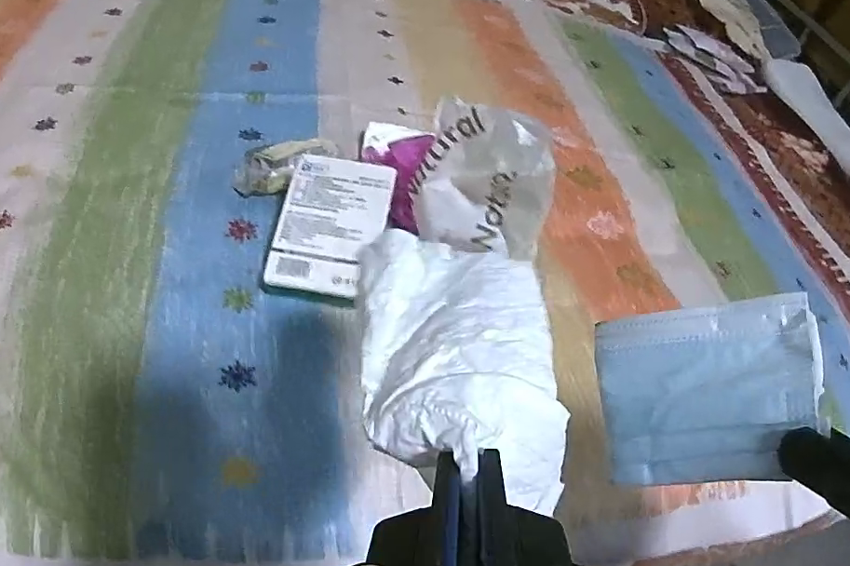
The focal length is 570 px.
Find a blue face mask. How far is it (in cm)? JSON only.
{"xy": [702, 392], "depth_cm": 19.6}
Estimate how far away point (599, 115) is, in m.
0.680
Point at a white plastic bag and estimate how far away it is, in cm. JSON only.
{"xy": [480, 190], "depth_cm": 36.7}
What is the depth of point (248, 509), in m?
0.275
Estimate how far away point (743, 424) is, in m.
0.184
